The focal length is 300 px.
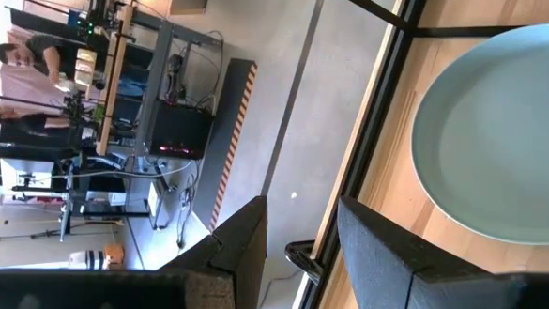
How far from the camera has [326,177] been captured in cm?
162.2

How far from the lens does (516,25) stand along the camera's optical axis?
0.284 metres

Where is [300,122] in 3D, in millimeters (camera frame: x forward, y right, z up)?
(1855, 161, 194)

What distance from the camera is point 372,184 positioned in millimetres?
391

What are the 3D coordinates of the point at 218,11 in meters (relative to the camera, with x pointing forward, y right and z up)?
(3.083, -0.568, 1.443)

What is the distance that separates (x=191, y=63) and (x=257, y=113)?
1108 millimetres

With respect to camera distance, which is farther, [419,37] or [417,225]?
[419,37]

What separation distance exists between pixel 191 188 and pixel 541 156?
3.024m

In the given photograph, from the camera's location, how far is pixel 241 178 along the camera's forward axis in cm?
233.6

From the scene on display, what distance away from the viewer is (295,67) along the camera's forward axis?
196.2 cm

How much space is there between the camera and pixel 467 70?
11.89 inches

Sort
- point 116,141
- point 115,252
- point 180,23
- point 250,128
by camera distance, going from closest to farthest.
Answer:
point 250,128, point 116,141, point 180,23, point 115,252

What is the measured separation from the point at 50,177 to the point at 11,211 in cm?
189.9

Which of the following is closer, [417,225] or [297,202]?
[417,225]

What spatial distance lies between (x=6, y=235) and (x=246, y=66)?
4.521 meters

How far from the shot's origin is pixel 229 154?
252.9 centimetres

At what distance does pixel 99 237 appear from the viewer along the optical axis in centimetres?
489.4
